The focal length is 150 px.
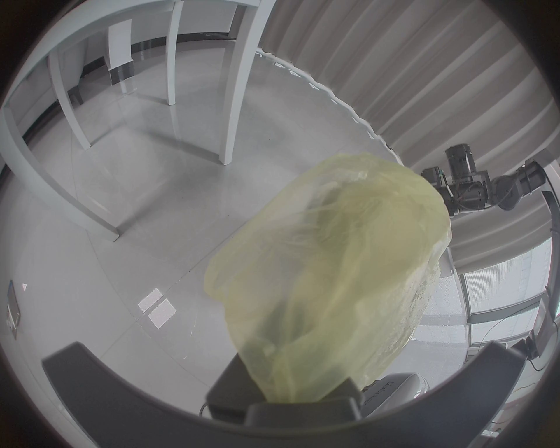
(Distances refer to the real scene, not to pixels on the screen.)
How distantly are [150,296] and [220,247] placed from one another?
183mm

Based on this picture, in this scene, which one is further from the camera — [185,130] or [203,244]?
[185,130]

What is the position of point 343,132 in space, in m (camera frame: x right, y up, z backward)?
(0.358, 0.512, -0.726)

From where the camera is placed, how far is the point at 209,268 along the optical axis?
11.59 inches

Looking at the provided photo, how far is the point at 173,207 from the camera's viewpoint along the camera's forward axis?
0.305 metres

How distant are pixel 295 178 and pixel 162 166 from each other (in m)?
0.386

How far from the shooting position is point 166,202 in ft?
0.987

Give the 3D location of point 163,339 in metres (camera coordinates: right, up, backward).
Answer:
(-0.229, -0.229, -0.204)

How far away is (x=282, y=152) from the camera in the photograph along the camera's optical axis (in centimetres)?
48.7

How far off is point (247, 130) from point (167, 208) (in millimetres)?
366

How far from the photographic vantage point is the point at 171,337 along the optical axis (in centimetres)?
21.3

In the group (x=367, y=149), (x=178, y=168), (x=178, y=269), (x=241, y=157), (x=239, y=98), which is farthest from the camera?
(x=367, y=149)

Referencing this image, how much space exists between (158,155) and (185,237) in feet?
0.853

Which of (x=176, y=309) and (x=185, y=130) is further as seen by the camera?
(x=185, y=130)

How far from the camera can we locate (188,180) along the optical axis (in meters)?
0.338

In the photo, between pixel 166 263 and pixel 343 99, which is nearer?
pixel 166 263

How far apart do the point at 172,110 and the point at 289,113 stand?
49.4 centimetres

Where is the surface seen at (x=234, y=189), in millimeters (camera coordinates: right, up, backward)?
(-116, 90, -377)

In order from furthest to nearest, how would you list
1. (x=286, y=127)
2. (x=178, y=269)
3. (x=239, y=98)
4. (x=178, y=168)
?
1. (x=286, y=127)
2. (x=178, y=168)
3. (x=178, y=269)
4. (x=239, y=98)

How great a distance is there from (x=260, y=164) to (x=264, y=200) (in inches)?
4.78

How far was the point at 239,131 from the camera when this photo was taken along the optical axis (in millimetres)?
454

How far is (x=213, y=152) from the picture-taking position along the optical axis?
391 millimetres

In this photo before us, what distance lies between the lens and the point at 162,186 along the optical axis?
0.307 metres
